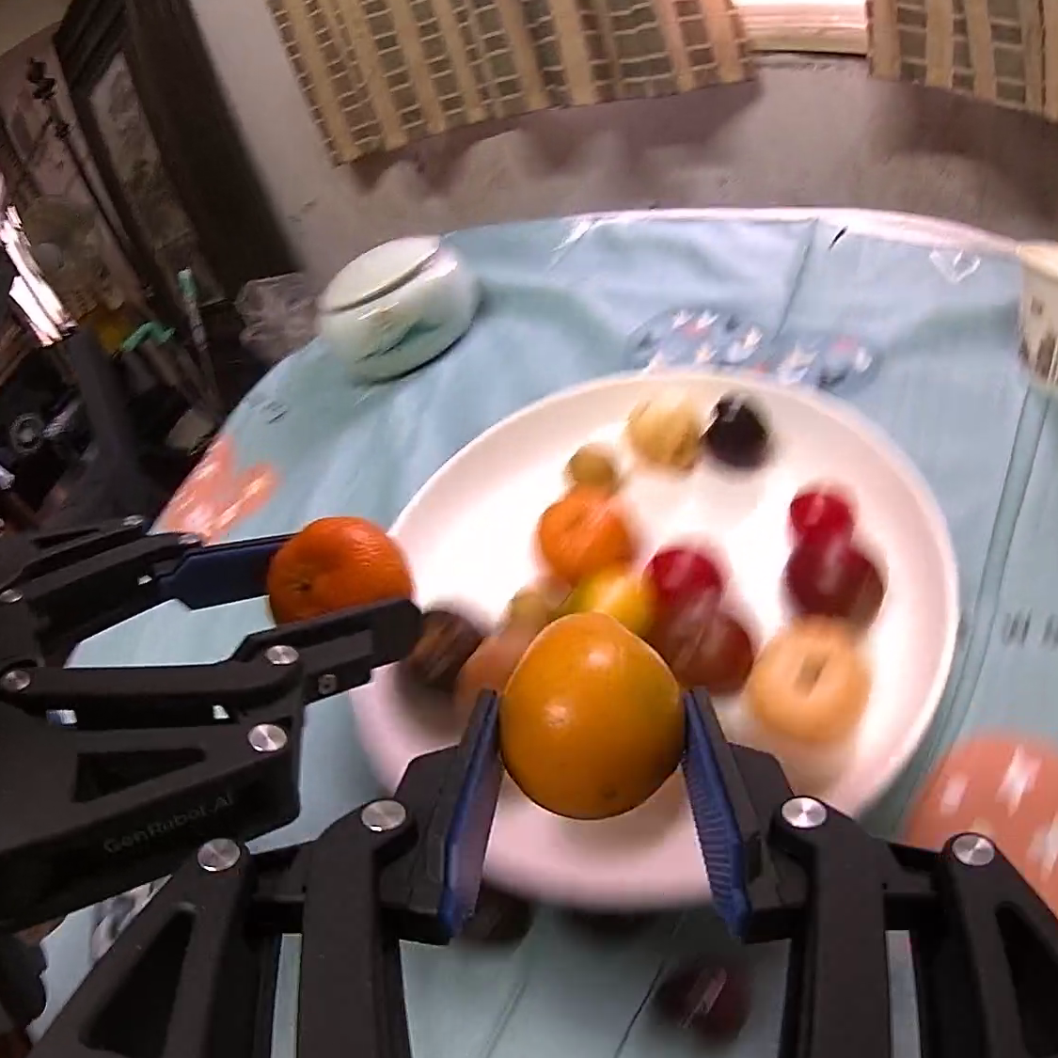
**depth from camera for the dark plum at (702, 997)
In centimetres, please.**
The camera is 13.9 centimetres from the dark plum at (702, 997).

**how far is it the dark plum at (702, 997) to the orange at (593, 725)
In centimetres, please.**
Best guess: 11.7 centimetres.

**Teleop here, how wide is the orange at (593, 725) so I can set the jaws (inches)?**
About 1.5 inches, judging by the image.

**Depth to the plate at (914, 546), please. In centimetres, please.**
The plate at (914, 546) sits about 21.0 centimetres away.

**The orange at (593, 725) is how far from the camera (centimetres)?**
The camera is 10.2 centimetres from the orange at (593, 725).

